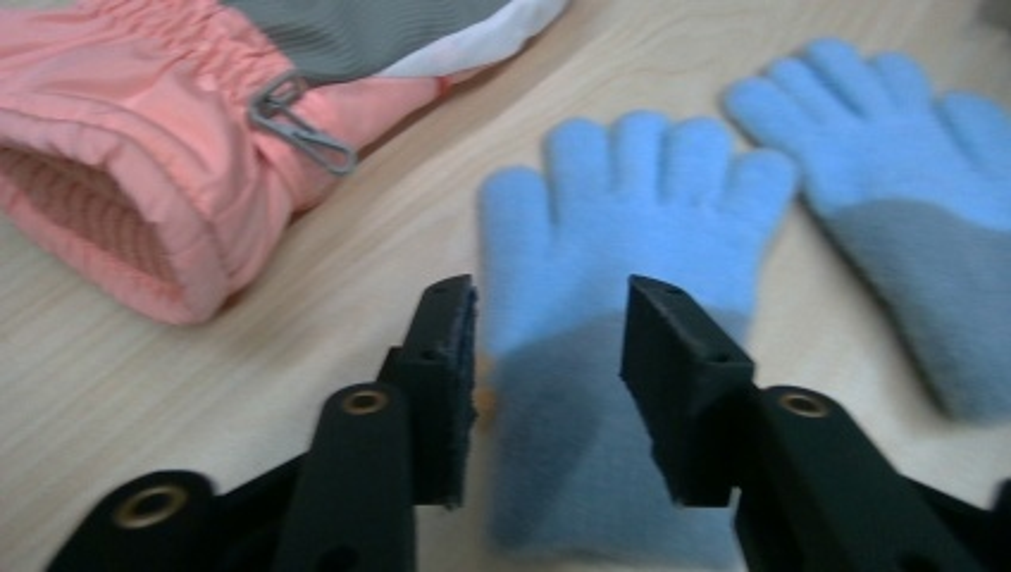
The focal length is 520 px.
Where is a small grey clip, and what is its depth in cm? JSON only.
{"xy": [273, 101], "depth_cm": 12.5}
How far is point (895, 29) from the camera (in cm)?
20.2
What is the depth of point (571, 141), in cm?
16.6
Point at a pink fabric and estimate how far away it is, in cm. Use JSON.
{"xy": [156, 191], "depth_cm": 9.8}
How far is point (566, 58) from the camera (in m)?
0.19
